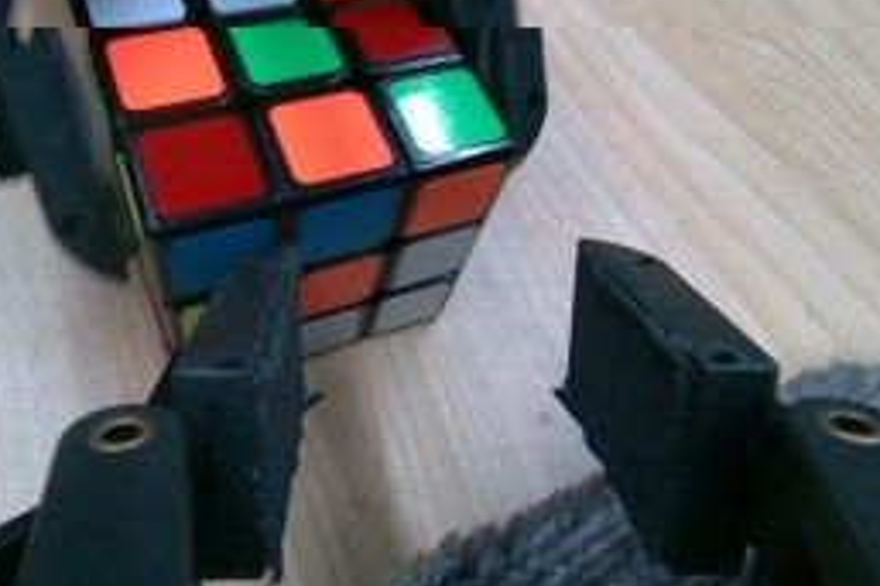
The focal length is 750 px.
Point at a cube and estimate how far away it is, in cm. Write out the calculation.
Location: (309, 128)
Edge pixels: (123, 180), (481, 86)
Size in pixels = sqrt((481 - 123)^2 + (180 - 86)^2) = 370 px
True size ≈ 5.6 cm
Depth = focal length * true size / size in pixels = 750 * 5.6 / 370 = 11.4 cm
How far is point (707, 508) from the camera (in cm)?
7.3
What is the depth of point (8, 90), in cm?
10.3
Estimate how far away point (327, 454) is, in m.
0.14
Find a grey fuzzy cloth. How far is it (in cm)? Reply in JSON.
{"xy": [546, 584], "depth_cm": 10.0}
